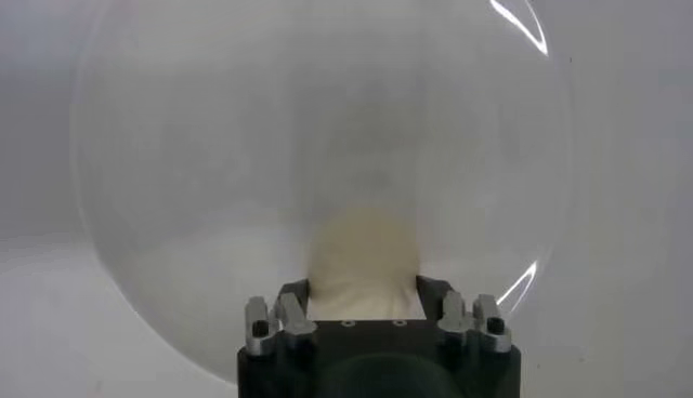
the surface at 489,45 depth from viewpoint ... 24.4 cm
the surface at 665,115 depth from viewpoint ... 30.2 cm
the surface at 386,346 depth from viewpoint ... 14.9 cm
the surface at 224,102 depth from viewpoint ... 21.9 cm
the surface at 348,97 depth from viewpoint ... 23.6 cm
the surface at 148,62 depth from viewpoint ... 19.7 cm
